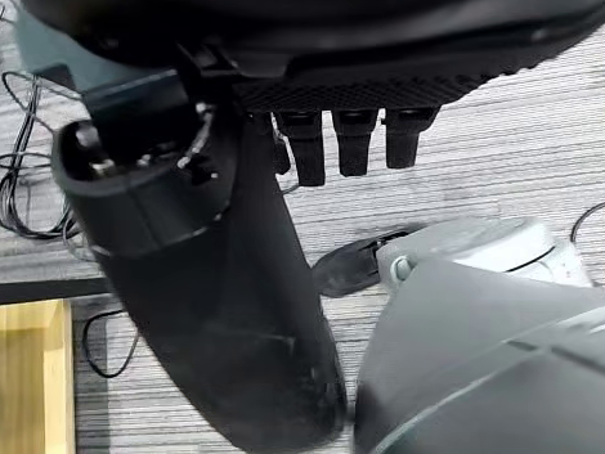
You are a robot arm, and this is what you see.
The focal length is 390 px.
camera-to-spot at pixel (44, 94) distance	70.8 cm
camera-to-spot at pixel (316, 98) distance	6.9 cm
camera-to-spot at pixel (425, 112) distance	9.6 cm
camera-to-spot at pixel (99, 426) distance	68.7 cm
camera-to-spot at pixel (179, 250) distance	6.3 cm
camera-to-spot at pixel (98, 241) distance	6.2 cm
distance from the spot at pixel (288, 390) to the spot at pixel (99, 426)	75.4 cm
